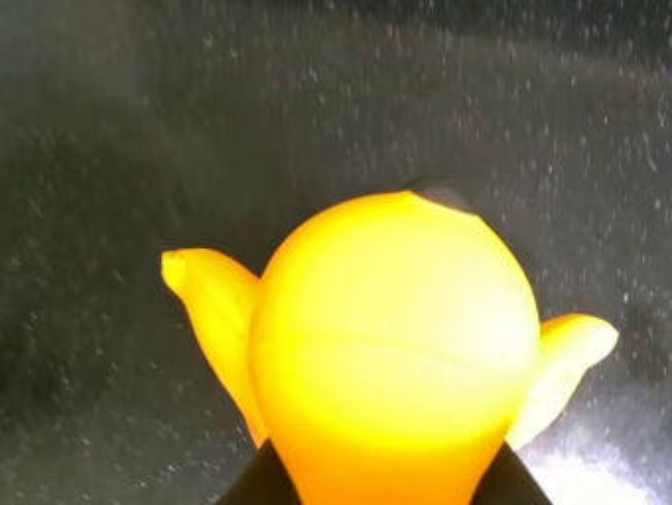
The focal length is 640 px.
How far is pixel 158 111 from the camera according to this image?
22.4 centimetres

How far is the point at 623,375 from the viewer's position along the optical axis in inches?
8.25

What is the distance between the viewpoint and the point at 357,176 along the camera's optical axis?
0.720ft

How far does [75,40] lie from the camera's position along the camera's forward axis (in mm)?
228

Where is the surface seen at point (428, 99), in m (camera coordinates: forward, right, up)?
(0.223, 0.033, 0.054)

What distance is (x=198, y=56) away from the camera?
226 mm

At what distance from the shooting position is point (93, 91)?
0.738ft

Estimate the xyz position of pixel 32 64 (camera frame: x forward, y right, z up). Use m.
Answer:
(0.227, -0.108, 0.067)

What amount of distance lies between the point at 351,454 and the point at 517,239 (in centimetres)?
15.9

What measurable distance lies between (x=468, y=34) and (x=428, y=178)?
0.055 meters

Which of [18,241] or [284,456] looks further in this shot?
[18,241]

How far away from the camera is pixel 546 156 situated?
0.219 meters

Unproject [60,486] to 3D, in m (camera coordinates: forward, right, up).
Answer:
(0.207, -0.088, -0.075)

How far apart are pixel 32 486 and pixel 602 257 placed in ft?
0.660

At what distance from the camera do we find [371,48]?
225 millimetres

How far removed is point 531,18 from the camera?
0.741ft

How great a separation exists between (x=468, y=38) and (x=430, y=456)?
0.187 metres

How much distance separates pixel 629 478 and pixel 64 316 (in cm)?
19.2

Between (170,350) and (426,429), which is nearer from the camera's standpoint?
(426,429)

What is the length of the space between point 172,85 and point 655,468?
20.7cm

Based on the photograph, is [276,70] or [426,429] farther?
[276,70]
